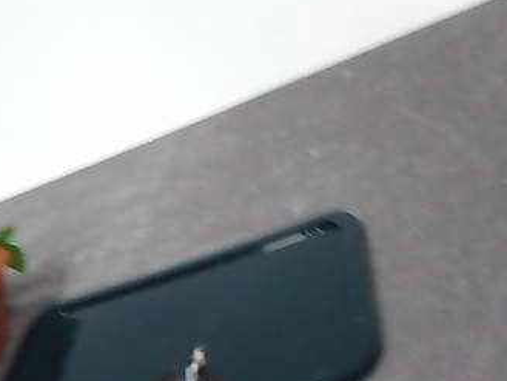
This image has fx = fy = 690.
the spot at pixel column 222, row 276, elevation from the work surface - 0.0 centimeters
